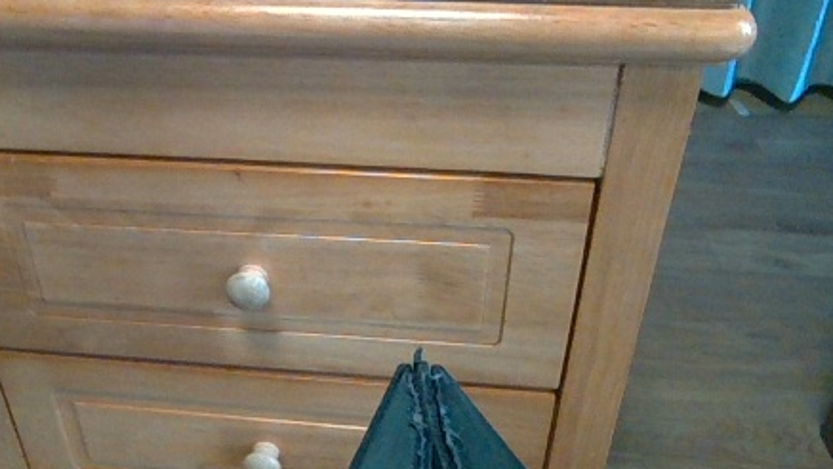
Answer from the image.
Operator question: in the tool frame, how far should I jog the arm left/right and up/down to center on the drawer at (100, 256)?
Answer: To center the drawer at (100, 256) on the tool axis, the gripper moves 15.2 cm to the left and 17.9 cm down.
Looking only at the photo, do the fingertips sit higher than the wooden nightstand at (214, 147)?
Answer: No.
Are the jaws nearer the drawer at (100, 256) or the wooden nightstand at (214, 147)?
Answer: Pretty sure it's the wooden nightstand.
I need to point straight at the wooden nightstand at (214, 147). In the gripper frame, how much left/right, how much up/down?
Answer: Go 7.6 cm to the left and 10.3 cm down.
